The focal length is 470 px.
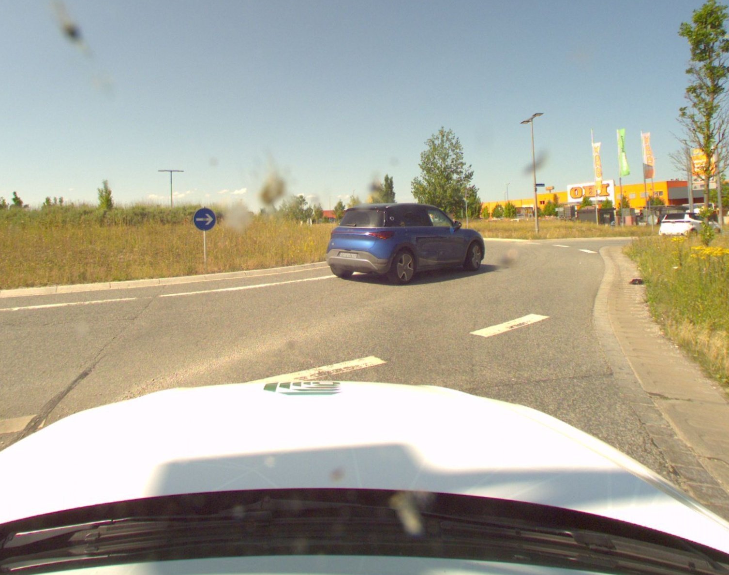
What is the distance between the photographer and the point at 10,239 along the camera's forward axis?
1250 cm

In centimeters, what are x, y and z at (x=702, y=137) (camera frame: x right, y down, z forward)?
(780, -356, 1188)

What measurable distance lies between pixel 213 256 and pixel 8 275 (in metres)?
5.05

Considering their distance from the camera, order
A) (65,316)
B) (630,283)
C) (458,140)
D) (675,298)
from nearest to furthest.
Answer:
(65,316) → (675,298) → (630,283) → (458,140)

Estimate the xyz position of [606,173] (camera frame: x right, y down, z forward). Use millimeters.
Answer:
(21591, -10534, 45327)

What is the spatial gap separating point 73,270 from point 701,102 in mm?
15506

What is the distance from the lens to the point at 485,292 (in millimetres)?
8615

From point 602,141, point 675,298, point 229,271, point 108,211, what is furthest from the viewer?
point 602,141

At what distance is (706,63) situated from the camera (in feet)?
37.2

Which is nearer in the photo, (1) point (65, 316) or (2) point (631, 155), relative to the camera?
(1) point (65, 316)

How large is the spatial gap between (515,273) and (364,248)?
12.3 ft

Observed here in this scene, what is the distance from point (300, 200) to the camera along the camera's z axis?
240 ft

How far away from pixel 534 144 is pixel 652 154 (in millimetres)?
26935

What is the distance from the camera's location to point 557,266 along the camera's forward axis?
475 inches

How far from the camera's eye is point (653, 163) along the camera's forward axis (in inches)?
1894

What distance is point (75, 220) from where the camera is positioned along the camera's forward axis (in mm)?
15129

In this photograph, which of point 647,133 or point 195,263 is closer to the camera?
point 195,263

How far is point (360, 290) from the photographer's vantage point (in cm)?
884

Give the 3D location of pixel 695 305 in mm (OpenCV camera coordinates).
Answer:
(4362, 156, 7190)

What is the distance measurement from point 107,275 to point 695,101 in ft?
47.7

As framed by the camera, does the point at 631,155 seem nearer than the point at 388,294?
No

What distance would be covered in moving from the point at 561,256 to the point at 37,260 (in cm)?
1486

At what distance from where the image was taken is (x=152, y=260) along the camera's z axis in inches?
419
